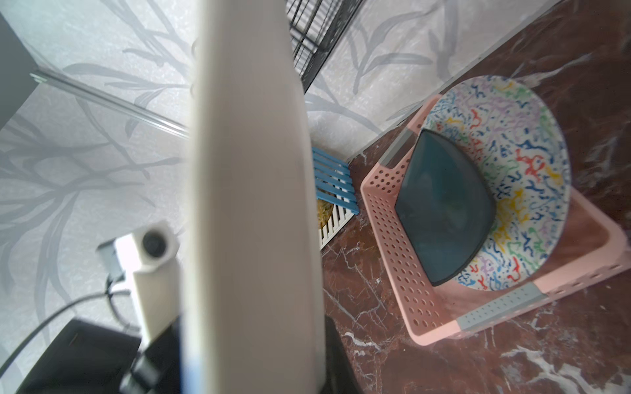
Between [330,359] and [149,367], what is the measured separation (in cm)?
13.6

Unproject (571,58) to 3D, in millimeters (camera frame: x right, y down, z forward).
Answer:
(338, -167, 284)

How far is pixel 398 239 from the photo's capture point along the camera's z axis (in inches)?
16.17

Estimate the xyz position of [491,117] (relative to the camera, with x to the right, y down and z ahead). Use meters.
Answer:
(0.213, -0.087, 0.256)

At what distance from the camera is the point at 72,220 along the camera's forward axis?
616 mm

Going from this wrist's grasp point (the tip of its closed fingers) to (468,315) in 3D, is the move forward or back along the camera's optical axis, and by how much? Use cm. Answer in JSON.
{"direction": "forward", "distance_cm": 13.4}

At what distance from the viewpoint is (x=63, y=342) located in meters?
0.173

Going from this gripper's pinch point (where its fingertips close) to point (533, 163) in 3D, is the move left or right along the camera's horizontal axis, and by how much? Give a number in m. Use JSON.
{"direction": "right", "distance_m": 0.212}

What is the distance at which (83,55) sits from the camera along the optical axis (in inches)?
23.23

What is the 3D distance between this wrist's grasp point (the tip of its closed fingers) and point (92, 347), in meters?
0.212

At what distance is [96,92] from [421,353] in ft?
3.470

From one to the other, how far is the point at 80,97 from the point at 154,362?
3.015 feet

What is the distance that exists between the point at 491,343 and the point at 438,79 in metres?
0.463

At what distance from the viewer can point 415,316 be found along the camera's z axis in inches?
11.78

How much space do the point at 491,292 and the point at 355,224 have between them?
34.2cm

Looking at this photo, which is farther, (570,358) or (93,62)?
(93,62)

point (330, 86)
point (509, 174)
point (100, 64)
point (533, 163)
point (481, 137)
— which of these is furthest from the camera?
point (100, 64)

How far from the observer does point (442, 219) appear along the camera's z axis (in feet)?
1.081

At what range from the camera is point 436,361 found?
32.1 centimetres

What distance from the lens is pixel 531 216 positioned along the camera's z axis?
0.711 feet

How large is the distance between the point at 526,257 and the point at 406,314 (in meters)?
0.146

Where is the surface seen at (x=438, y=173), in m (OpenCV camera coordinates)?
(0.194, -0.035, 0.330)

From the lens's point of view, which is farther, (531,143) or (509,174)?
(509,174)

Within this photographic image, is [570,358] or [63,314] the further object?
[63,314]

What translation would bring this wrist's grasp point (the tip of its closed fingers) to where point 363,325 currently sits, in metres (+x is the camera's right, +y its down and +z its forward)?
(0.111, 0.200, 0.374)

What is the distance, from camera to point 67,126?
664 millimetres

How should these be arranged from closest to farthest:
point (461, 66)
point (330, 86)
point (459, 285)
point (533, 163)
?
point (533, 163), point (459, 285), point (461, 66), point (330, 86)
